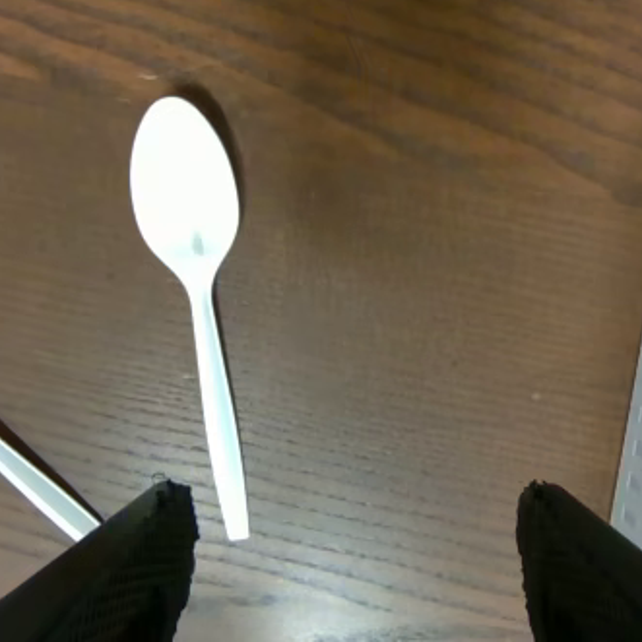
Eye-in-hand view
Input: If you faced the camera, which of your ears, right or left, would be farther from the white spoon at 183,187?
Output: left
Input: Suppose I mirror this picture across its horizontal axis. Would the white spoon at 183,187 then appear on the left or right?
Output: left
